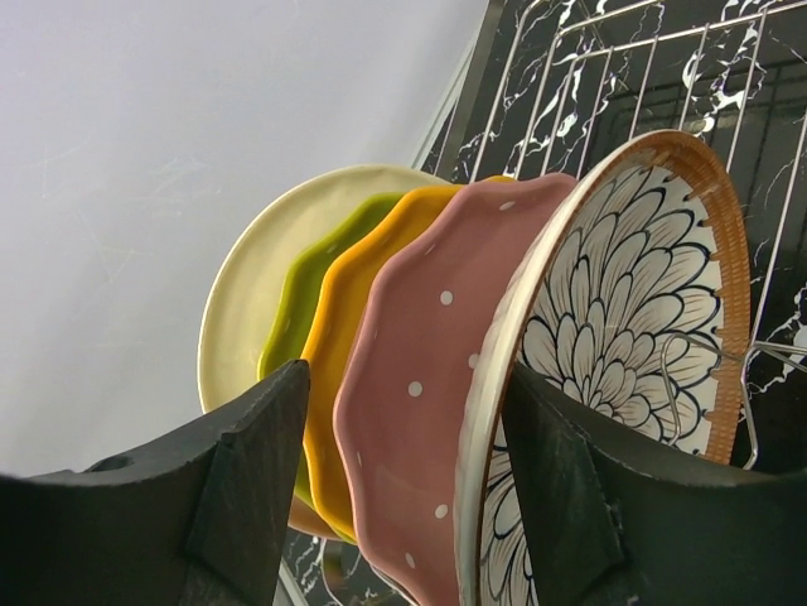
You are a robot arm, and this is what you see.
(1) Would shoving the white plate at (245, 293) leftward bring it closer to the middle of the picture?
Solution: No.
(2) Would the white plate at (245, 293) be on the left or right hand side of a person facing the camera head-on?
Solution: Right.
